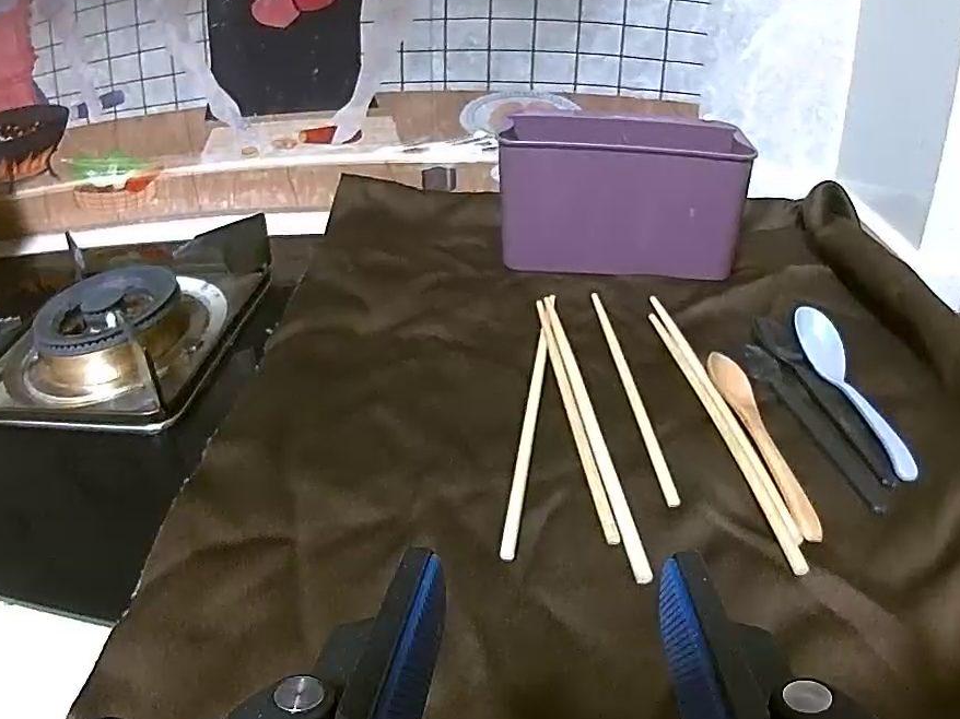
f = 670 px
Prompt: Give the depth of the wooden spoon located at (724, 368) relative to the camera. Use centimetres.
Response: About 39.4 centimetres.

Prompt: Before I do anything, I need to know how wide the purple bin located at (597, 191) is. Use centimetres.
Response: About 17.9 centimetres.

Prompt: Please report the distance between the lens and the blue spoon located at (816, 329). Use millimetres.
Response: About 427 millimetres.

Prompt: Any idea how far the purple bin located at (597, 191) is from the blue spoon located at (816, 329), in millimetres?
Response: About 181 millimetres.

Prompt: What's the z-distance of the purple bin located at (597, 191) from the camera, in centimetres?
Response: About 46.6 centimetres.

